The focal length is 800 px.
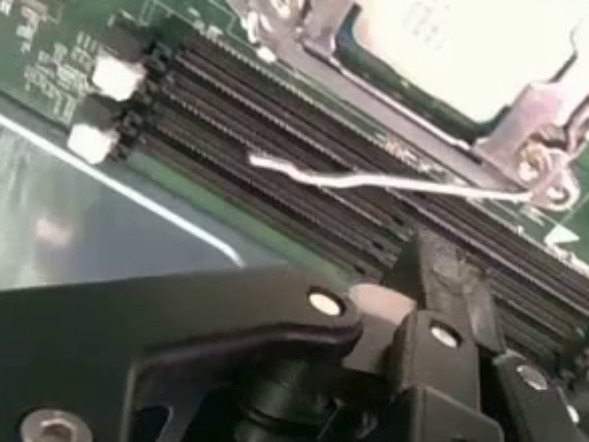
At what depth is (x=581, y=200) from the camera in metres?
0.204

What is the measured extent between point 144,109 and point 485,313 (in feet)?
0.370

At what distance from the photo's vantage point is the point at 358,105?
8.04 inches

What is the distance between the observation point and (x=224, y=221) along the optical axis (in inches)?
9.22

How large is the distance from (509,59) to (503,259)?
0.060 metres

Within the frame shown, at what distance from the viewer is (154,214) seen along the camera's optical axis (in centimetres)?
22.8

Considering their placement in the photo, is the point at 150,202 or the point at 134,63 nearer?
the point at 134,63

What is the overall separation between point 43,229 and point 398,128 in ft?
0.301

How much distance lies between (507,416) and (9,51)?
0.170m

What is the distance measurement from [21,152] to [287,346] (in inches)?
5.63

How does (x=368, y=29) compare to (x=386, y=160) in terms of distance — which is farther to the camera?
(x=386, y=160)

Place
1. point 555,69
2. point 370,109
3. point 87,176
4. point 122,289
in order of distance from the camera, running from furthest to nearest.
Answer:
1. point 87,176
2. point 370,109
3. point 555,69
4. point 122,289

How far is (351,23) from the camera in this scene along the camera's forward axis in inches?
7.36

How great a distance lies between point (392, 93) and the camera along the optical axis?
197 mm

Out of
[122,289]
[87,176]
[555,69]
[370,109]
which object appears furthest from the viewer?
[87,176]

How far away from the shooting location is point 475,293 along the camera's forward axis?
0.459 ft

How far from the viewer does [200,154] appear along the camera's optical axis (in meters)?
0.223

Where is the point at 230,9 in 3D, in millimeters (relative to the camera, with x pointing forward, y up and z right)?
(201, 50, -15)

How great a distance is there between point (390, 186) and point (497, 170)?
2.9 cm

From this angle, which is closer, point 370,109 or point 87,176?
point 370,109

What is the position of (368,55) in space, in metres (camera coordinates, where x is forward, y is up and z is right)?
(0.192, 0.038, 0.018)

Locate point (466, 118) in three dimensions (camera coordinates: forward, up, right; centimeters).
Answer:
(19.4, 2.5, 4.2)

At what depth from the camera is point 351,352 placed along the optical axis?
0.366ft
